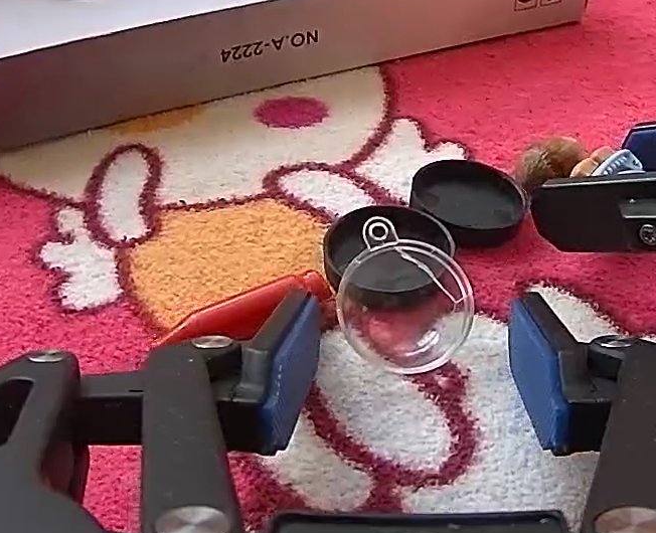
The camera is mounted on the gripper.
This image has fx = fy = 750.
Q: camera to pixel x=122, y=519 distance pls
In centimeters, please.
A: about 14.1 centimeters
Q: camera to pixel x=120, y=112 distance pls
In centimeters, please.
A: about 25.3 centimeters
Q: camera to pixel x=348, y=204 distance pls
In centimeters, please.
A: about 21.7 centimeters
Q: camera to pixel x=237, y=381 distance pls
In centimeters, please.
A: about 10.6 centimeters
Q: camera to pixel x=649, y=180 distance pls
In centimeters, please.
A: about 15.5 centimeters
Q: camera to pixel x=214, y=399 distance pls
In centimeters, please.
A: about 9.3 centimeters
